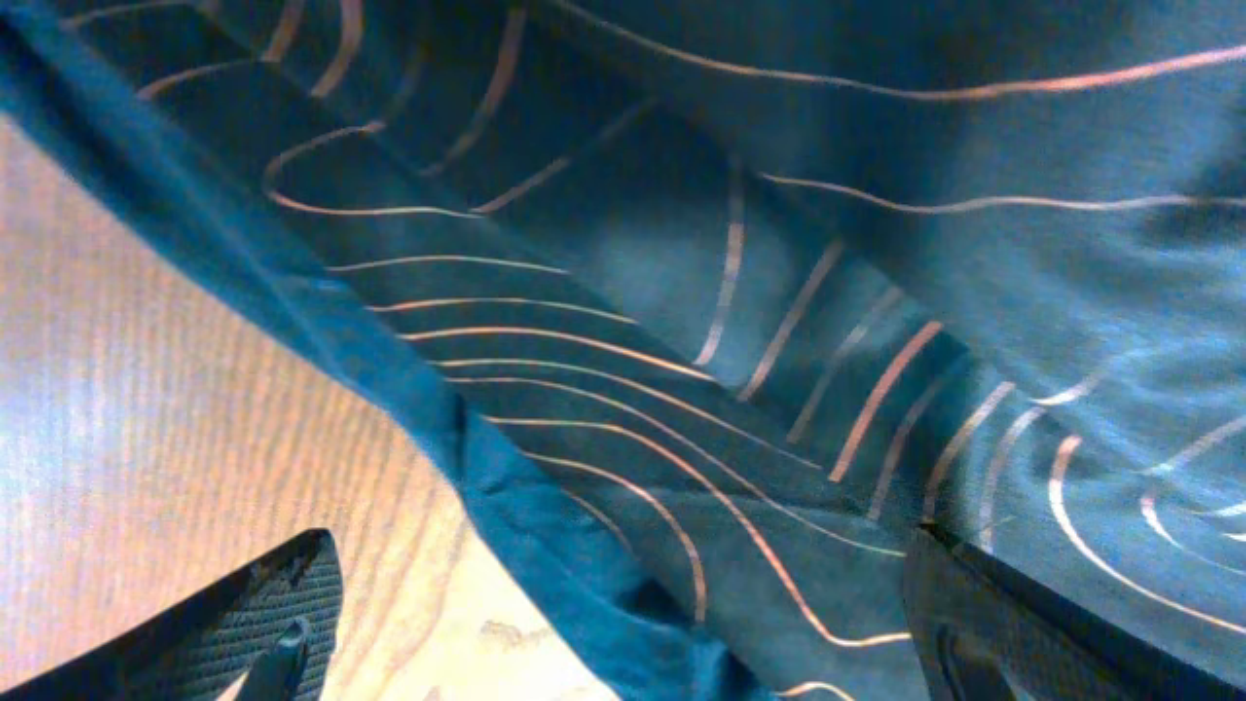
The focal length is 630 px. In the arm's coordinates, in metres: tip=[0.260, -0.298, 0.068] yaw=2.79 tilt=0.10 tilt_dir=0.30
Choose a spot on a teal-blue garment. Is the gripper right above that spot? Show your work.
Teal-blue garment: pixel (768, 269)
Going straight down, the gripper lands at: (631, 447)
Gap right in the picture ≈ 0.021 m
Gap up in the picture ≈ 0.041 m
Picture right, in the arm's axes = (cos(yaw), sin(yaw)) = (cos(2.79), sin(2.79)) = (-0.939, 0.344)
Picture up, in the arm's axes = (-sin(yaw), cos(yaw)) = (-0.344, -0.939)
Move = gap right · picture right + gap up · picture up = 0.021 · (-0.939, 0.344) + 0.041 · (-0.344, -0.939) = (-0.034, -0.031) m
Target = tip + move = (0.260, -0.298) + (-0.034, -0.031) = (0.226, -0.329) m
Distance to move = √((-0.034)² + (-0.031)²) = 0.046 m
Lined up (within 0.02 m)? 0.046 ≥ 0.02, so no
